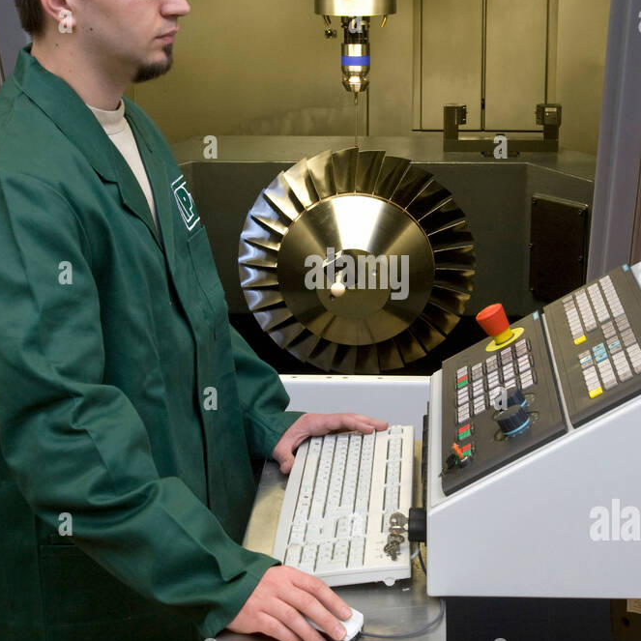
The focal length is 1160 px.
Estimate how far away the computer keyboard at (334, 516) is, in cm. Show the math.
Endpoints: (342, 433), (342, 586)
Actual size ~ 17.5 cm
Size in pixels = 586 - 433 = 153 px
Distance from the camera = focal length * actual size / size in pixels = 1160 * 17.5 / 153 = 132.7 cm
